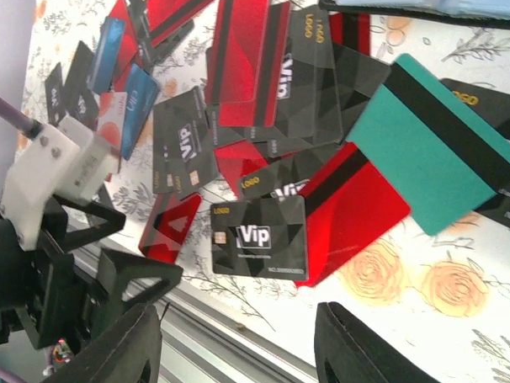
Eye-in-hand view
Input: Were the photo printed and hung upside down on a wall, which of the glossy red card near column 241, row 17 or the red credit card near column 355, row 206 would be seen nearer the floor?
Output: the glossy red card
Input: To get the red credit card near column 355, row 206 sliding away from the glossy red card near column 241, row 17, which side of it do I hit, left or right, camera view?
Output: left
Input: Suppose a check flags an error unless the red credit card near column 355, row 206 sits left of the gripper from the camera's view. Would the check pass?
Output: no
